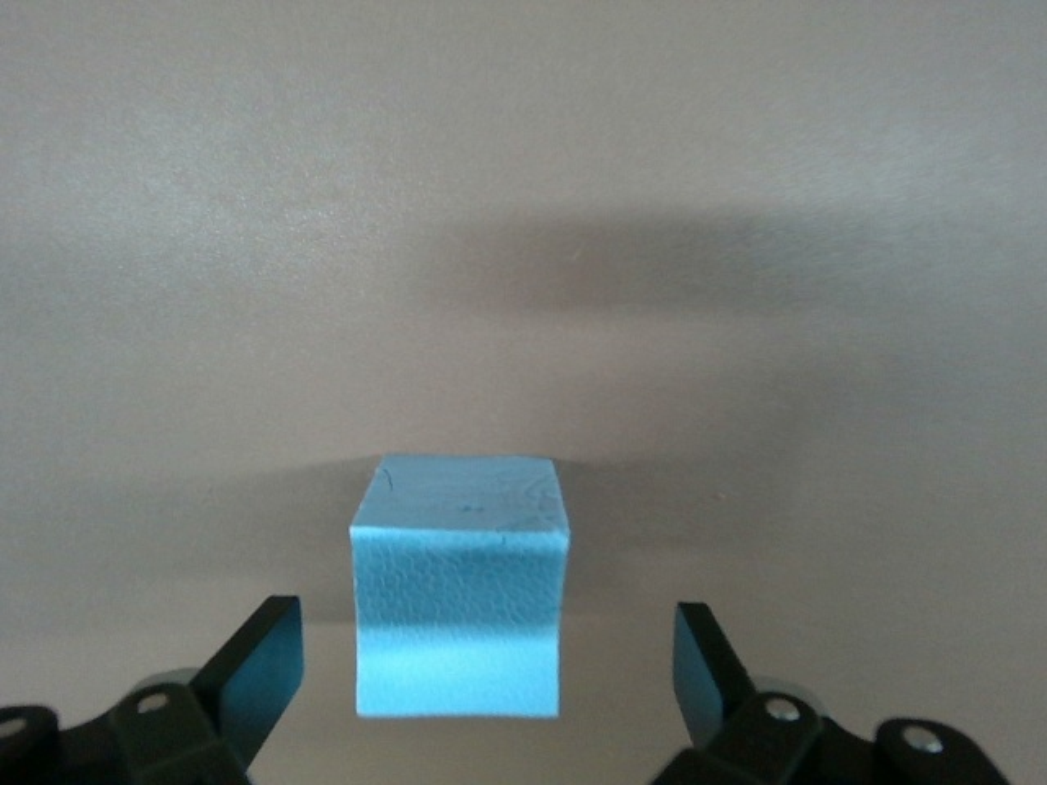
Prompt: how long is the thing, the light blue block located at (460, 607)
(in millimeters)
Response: about 79 mm

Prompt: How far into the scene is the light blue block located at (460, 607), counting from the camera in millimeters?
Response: about 171 mm

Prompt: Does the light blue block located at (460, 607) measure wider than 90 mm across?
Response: no

